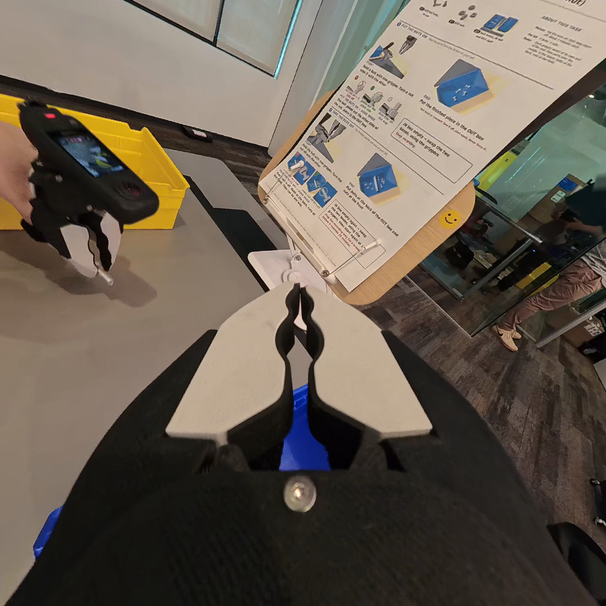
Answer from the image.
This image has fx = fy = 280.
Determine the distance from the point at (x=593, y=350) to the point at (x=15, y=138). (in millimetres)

5386 mm

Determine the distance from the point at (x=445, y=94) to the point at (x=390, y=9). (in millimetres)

4312 mm

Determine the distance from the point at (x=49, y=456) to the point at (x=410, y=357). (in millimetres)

345 mm

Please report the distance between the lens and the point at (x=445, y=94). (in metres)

0.370 m

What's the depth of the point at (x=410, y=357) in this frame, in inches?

3.4 in

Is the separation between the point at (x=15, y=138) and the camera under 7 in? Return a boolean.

False

